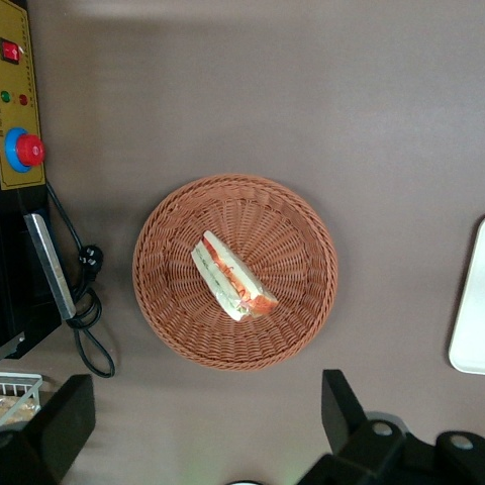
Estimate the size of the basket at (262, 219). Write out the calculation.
Real size ≈ 29.1 cm
Opposite edges: (133, 272), (336, 272)
Apparent size = 336 - 133 = 203 px
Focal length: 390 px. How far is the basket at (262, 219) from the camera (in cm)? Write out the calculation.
Depth = focal length · real size / apparent size = 390 · 29.1 / 203 = 55.9 cm
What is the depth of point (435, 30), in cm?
51.9
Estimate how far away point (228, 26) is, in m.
0.529
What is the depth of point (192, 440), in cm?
69.4
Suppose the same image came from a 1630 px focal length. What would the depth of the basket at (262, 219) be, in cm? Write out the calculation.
Depth = focal length · real size / apparent size = 1630 · 29.1 / 203 = 233.7 cm
